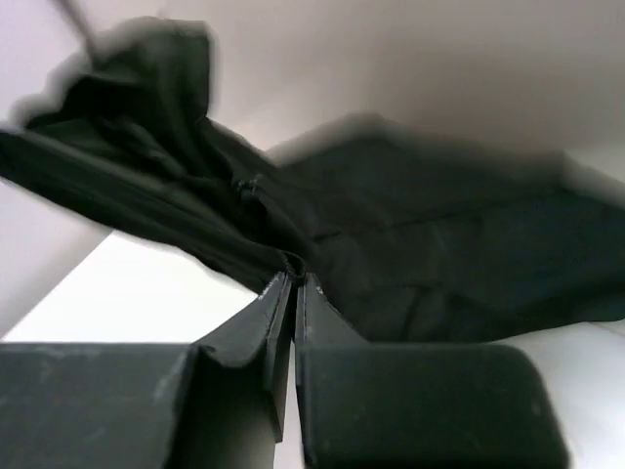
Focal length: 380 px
[request] What's the camera depth reading for the point at x=80, y=389 in m? A rough figure will do.
[reply] 0.03 metres
[request] am i right that the point at x=367, y=443 is further from camera than the point at x=114, y=315
Yes or no?
[reply] no
[request] For the point at x=259, y=434 and the point at x=202, y=315, which is farther from the camera?
[reply] the point at x=202, y=315
